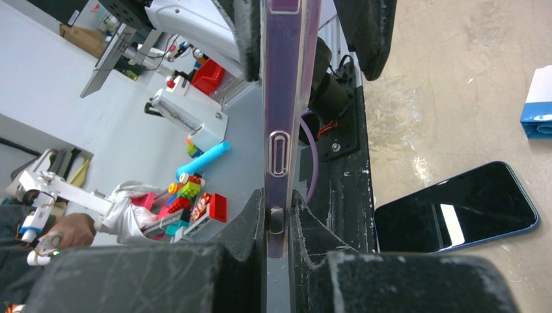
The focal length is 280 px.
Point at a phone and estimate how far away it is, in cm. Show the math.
Position in the image: (472, 210)
Edges: (445, 180), (462, 247)
Apparent size = √((462 − 445)² + (247 − 180)²) = 69 px
Actual size ≈ 7.0 cm
Distance from the camera = focal length × actual size / apparent size = 280 × 7.0 / 69 = 28.4 cm
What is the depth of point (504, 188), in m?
0.26
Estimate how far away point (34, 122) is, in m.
2.02
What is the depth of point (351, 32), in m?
0.10
